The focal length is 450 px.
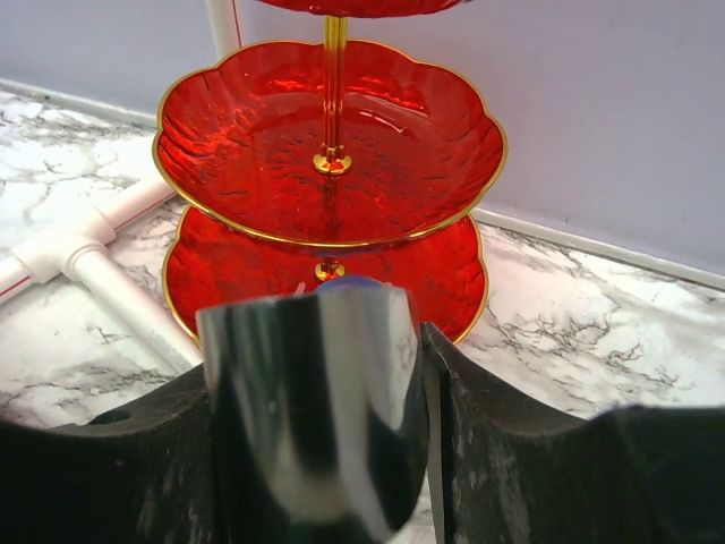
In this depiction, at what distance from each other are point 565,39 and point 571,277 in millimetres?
185

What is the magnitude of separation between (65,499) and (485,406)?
0.211 ft

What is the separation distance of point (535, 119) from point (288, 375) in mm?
344

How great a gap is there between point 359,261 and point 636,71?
0.801ft

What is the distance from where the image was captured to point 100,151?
0.45 meters

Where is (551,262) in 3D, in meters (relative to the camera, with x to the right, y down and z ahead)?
(0.162, -0.011, 0.388)

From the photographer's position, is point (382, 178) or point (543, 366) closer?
point (382, 178)

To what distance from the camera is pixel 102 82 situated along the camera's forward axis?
493 millimetres

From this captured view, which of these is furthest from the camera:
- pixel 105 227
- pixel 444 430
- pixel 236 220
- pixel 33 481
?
pixel 105 227

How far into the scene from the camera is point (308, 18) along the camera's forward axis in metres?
0.36

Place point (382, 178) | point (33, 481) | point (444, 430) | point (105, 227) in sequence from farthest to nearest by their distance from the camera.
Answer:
point (105, 227) → point (382, 178) → point (444, 430) → point (33, 481)

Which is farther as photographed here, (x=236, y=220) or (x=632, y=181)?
(x=632, y=181)

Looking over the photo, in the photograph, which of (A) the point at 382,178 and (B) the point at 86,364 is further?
(B) the point at 86,364

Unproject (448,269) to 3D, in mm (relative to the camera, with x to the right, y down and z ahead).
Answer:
(67, -5, 361)

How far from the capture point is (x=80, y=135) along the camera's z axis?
46.2 cm

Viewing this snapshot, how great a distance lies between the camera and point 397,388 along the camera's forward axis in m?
0.10

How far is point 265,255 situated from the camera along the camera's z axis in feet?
1.22

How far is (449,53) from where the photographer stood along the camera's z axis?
34.6 centimetres

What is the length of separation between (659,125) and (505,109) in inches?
4.48

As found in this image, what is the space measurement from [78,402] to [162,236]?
0.15m

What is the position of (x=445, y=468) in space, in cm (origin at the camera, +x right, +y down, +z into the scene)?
(1.8, 4.3, 9.8)

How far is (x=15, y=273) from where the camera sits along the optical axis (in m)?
0.32

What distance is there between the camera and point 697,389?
0.32m
